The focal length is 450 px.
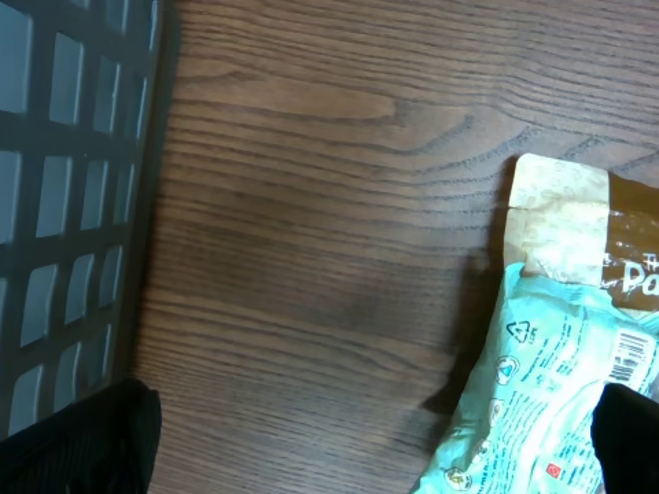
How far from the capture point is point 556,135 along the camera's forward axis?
21.2cm

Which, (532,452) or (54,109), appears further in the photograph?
(532,452)

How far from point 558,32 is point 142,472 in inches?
9.51

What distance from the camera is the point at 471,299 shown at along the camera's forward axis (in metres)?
0.228

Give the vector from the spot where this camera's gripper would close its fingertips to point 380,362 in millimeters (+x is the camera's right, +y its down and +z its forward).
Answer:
(21, 29, 144)

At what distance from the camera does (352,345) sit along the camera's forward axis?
240 millimetres

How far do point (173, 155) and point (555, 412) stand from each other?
223 millimetres

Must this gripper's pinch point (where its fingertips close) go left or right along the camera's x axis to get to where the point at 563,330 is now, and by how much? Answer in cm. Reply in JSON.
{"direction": "right", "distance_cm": 8.7}

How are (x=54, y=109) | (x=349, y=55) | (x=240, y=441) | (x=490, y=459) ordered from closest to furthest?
1. (x=54, y=109)
2. (x=490, y=459)
3. (x=349, y=55)
4. (x=240, y=441)

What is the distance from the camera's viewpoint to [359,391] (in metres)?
0.243

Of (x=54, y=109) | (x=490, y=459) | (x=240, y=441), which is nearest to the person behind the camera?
(x=54, y=109)

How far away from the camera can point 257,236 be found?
0.242 m

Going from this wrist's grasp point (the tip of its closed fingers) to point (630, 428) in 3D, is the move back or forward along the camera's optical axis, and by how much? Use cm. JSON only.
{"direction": "back", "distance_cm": 2.0}

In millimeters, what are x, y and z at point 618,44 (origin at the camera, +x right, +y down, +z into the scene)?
(140, -98, 204)

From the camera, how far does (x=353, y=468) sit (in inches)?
9.77

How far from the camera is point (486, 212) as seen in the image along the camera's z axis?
8.73 inches

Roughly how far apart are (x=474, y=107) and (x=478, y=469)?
0.169m

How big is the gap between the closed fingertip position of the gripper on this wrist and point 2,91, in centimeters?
12.0

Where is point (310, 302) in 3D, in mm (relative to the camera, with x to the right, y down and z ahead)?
(-9, 30, 241)

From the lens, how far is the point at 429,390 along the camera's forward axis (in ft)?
0.775

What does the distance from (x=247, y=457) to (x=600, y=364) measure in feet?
0.630

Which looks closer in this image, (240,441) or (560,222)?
(560,222)

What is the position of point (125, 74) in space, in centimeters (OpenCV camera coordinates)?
(-7.8, -6.6, 17.8)

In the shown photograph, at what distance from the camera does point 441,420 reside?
237 millimetres

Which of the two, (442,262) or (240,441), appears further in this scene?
(240,441)

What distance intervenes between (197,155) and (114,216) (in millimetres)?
63

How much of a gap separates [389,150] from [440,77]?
0.044m
